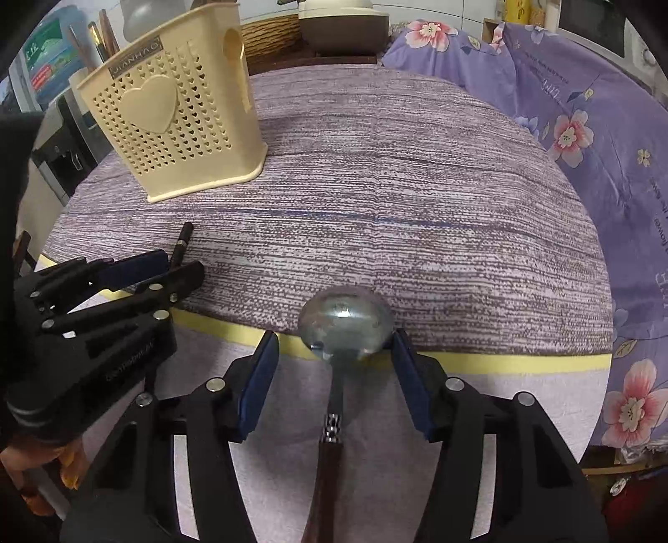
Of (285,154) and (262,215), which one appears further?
(285,154)

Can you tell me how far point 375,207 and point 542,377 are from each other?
158 mm

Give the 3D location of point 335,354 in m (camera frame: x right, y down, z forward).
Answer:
(0.000, 0.038, 0.110)

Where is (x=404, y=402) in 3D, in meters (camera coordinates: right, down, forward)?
(0.033, 0.063, 0.107)

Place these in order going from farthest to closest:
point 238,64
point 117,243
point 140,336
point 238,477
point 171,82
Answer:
point 117,243
point 238,64
point 171,82
point 238,477
point 140,336

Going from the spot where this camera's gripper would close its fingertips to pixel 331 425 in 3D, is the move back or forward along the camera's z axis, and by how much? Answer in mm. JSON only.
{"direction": "back", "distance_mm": 36}

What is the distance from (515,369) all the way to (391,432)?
75 millimetres

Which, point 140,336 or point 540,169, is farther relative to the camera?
point 540,169

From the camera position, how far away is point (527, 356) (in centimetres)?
10.8

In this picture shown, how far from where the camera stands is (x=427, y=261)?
0.148 m

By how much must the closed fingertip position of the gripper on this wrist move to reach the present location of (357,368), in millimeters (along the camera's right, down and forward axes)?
(10, 12, -10)

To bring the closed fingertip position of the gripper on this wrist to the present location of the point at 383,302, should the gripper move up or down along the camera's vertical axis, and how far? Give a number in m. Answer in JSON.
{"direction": "up", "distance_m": 0.021}

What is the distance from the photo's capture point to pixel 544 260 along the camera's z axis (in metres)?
0.139

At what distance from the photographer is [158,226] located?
19.1cm

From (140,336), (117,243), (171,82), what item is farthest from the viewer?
(117,243)

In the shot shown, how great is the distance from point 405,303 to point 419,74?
43.3 cm

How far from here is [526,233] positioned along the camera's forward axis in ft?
0.491

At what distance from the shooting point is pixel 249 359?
94mm

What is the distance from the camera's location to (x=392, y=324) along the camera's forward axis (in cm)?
11.8

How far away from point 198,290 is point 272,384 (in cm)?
8.1

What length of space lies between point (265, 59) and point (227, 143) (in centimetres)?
66.5

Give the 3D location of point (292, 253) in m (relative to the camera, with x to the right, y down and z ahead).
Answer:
(-0.027, -0.010, 0.161)

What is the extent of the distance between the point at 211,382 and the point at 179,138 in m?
0.188

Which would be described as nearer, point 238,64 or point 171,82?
point 171,82

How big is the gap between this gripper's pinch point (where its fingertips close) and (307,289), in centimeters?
3.5

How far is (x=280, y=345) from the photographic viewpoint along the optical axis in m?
0.130

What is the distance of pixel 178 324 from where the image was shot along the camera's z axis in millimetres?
141
